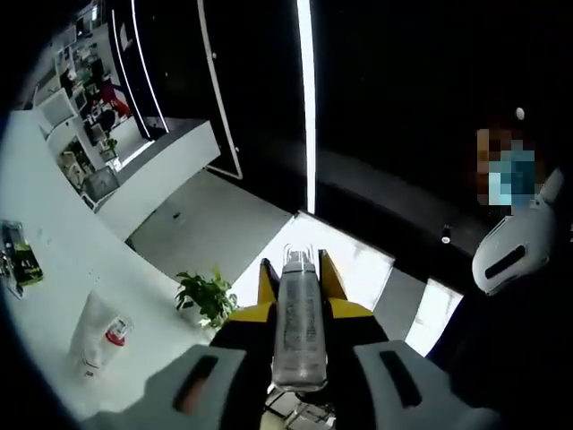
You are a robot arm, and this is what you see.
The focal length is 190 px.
the small green plant at [206, 296] distance to camera (m): 0.88
the surface at [185, 224] distance to camera (m): 3.03
the surface at [199, 217] distance to camera (m): 3.15
the surface at [326, 181] distance to camera (m): 2.53
the surface at [282, 144] distance to camera (m): 2.54
the surface at [346, 249] distance to camera (m): 2.72
distance camera to the surface at [297, 282] (m): 0.12
